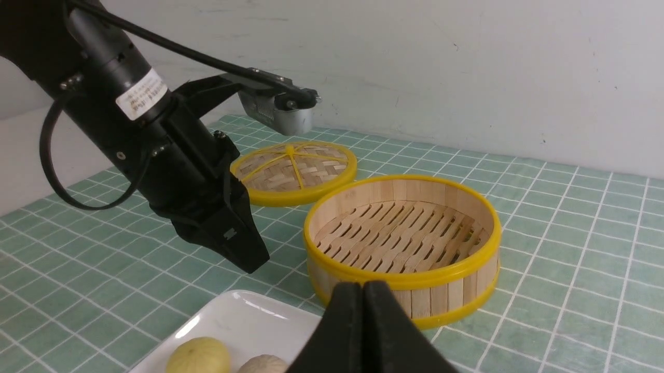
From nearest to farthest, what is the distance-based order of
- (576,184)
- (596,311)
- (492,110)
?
(596,311) < (576,184) < (492,110)

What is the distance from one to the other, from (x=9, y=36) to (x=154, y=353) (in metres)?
0.318

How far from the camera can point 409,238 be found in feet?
1.909

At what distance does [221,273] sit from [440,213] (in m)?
0.299

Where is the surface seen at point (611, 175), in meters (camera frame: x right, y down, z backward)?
(0.418, -0.030, -0.736)

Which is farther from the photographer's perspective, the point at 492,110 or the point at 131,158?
the point at 492,110

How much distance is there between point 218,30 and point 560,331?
3.076 feet

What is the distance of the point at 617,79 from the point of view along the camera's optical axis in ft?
2.225

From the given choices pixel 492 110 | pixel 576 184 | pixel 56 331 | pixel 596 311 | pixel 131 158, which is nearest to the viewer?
pixel 131 158

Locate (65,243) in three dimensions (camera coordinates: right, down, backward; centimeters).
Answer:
(-43.4, 7.6, -74.3)

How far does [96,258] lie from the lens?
2.273 feet

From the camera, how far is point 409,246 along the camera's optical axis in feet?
1.854

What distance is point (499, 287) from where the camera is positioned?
1.748ft

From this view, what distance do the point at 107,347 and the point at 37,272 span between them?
24.5 cm

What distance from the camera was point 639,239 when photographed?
1.922 ft

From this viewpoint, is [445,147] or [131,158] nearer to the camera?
[131,158]

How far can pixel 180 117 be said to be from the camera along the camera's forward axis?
333mm

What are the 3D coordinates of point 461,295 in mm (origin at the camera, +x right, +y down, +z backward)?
(122, 102, -479)

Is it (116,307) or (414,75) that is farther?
(414,75)

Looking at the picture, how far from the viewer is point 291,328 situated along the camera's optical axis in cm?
48.3

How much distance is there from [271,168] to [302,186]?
3.80 inches

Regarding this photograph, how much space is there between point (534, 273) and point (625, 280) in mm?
94

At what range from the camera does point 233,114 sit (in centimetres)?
119.6
